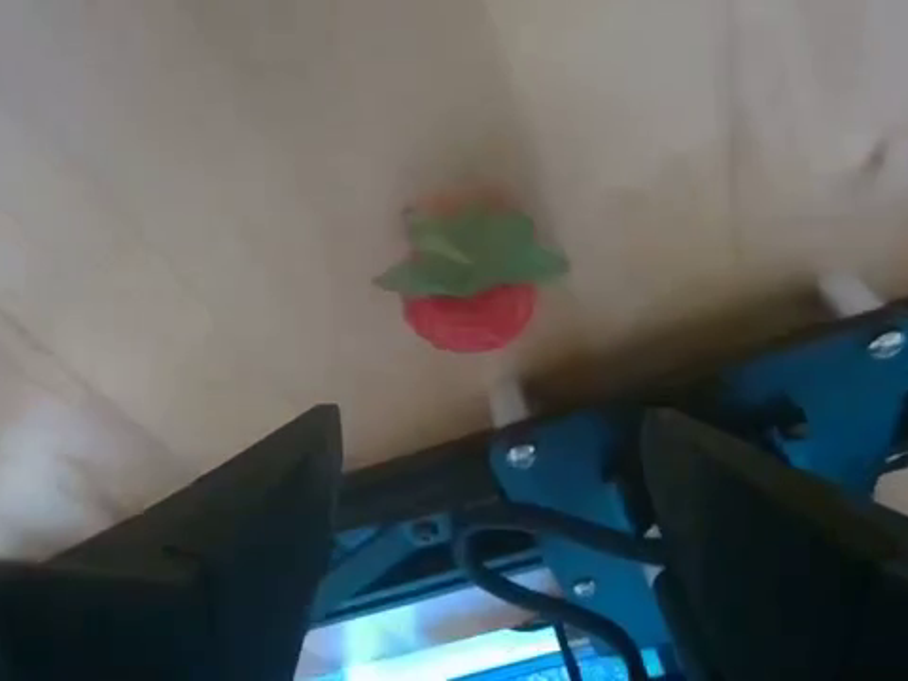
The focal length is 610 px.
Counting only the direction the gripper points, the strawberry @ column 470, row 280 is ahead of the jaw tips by 5.7 cm.
